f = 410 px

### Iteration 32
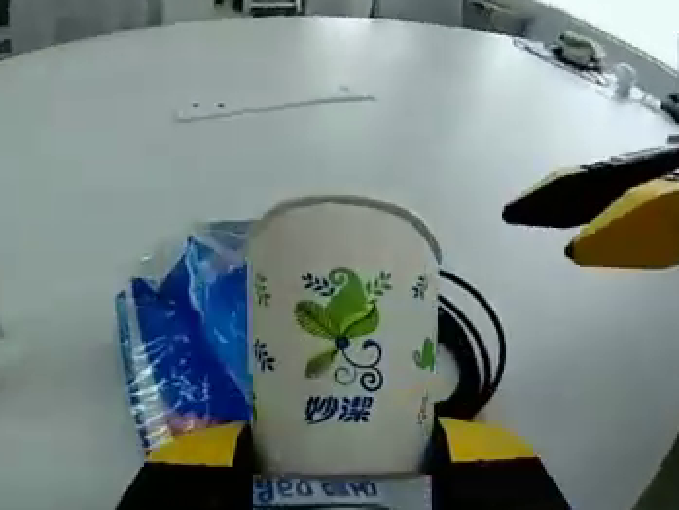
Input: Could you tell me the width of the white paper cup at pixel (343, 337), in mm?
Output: 50mm.
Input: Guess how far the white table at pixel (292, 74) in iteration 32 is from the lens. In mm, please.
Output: 626mm.

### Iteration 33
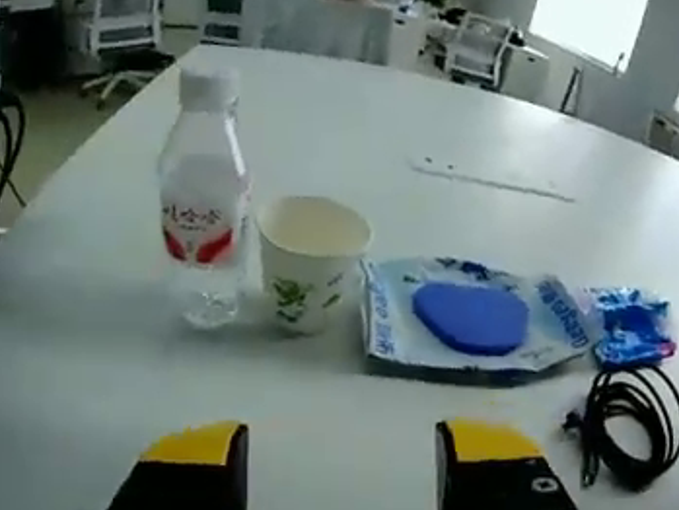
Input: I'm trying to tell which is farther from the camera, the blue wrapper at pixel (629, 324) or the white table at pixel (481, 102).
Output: The white table.
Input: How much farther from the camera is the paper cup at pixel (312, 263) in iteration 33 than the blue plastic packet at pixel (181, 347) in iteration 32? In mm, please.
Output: 35mm.
